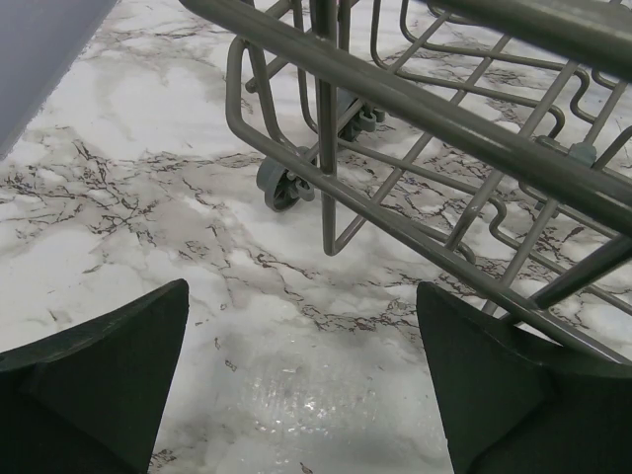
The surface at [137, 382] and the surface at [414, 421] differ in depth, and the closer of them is the surface at [137, 382].
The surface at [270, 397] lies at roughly 16.9 cm from the camera.
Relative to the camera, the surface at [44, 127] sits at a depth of 24.8 cm.
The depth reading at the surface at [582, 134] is 23.2 cm.
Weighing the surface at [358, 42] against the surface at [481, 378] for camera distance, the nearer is the surface at [481, 378].
